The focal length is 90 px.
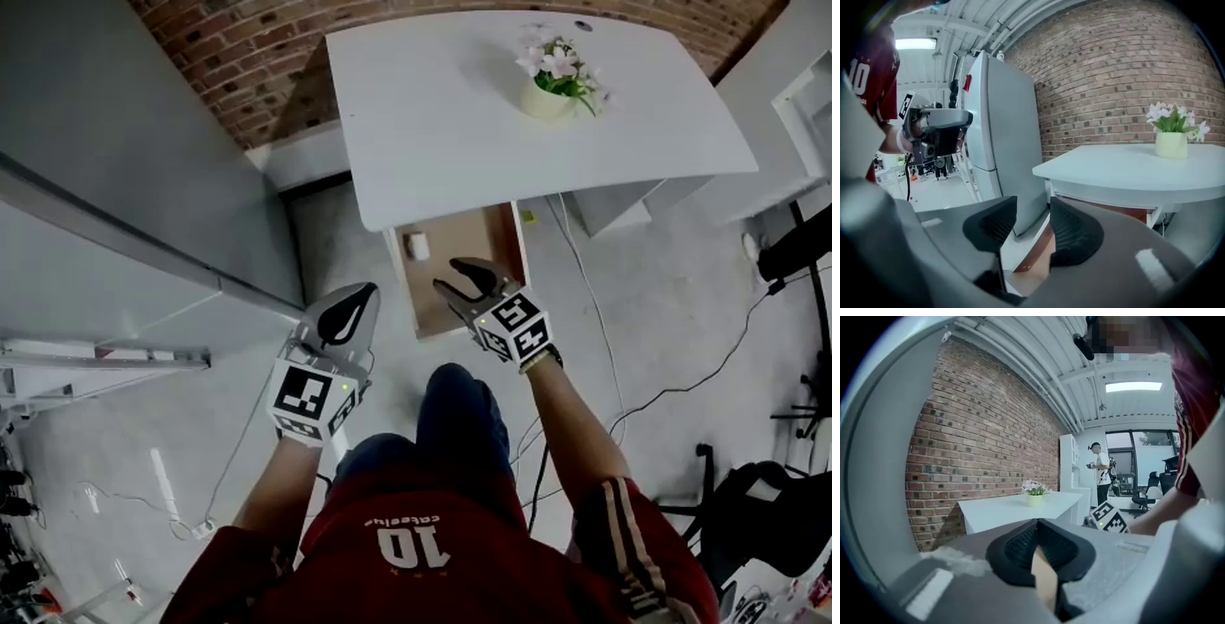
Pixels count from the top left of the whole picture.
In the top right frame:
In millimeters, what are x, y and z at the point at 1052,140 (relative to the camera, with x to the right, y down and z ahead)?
(174, -113, 850)

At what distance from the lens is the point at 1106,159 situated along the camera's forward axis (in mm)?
242

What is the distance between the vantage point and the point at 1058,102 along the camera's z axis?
2.420 feet

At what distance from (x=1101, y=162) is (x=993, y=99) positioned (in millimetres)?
616

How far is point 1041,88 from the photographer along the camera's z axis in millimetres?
808

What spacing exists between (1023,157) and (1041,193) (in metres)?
0.451

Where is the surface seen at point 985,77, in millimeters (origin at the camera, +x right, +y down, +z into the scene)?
(-298, -452, 419)

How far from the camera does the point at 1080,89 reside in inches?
23.32

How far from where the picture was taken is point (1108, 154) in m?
0.293

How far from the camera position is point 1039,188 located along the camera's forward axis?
0.852 meters

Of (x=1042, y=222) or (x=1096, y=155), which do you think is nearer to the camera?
(x=1096, y=155)

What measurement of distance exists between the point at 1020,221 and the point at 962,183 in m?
2.240

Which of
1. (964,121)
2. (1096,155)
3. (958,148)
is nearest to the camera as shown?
(964,121)

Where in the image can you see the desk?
(1140, 168)

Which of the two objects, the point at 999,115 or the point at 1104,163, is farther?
the point at 999,115

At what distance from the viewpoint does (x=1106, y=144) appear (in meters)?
0.557

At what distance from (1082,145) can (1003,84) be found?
744mm

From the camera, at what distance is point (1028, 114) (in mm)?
721
